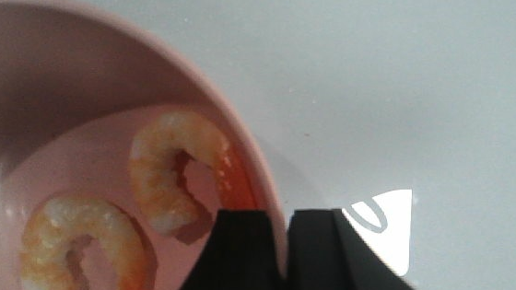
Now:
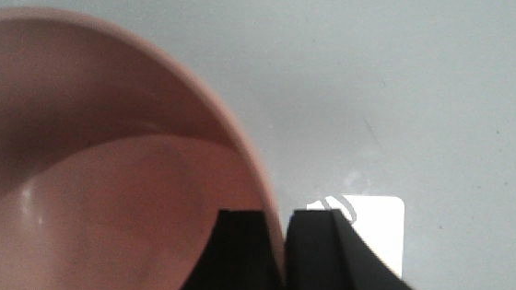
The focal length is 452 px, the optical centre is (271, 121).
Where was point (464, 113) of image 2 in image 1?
[479, 284]
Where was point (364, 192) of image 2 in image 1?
out of view
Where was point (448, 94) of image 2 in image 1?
[458, 260]
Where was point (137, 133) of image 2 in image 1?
out of view
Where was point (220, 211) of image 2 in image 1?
on the gripper
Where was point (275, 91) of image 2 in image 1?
hidden
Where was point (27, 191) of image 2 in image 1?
out of view
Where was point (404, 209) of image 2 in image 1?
out of view
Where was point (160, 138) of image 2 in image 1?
out of view
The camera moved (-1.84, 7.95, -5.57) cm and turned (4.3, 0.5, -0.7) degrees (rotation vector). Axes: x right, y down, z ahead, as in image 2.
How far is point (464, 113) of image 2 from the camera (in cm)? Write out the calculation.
Same point in image 1: (479, 284)
Lens distortion: small
Corrected for the turn = (479, 284) rotated by (-4.3, -0.5, 0.7) degrees = (478, 325)
Shift in y = 325 - 113 = 212 px
Pixels from centre = 325 - 121 = 204 px
Depth = (focal length · move down - pixels from centre · move ahead) / shift = (452 · 7.95 - 204 · (-5.57)) / 212 = (3593.4 - (-1136.28)) / 212 = 4729.68 / 212 = 22.3 cm
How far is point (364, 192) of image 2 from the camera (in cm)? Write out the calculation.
Same point in image 1: out of view, so can't triangulate
Estimated depth ≈ 22.5 cm
